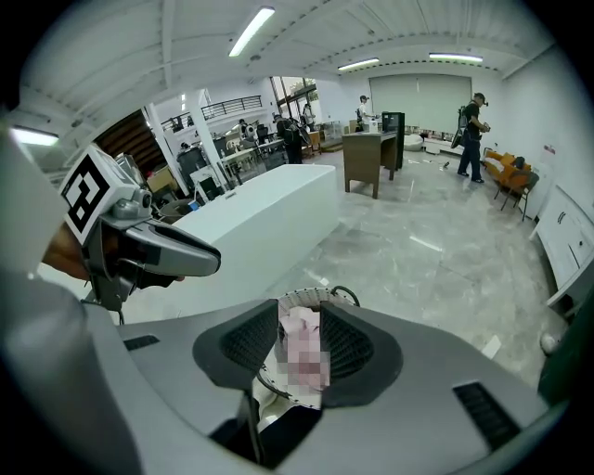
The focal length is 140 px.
1. Checking: how far is the basket at pixel column 306, row 296 from my camera right now?
0.584 metres
2. Tell me the distance from the viewpoint to the spot at column 347, row 271.
0.960 metres
3. the depth at the cloth at pixel column 297, row 326?
0.517 metres
4. Could you check which is nearer to the camera, the spot at column 289, row 155 or the spot at column 212, row 145?
The spot at column 212, row 145
5. Depth comparison between the spot at column 316, row 296 and the spot at column 190, row 158: which is farther?
The spot at column 190, row 158
6. I want to know how far the spot at column 231, row 174 is from the camera.
3.293 metres
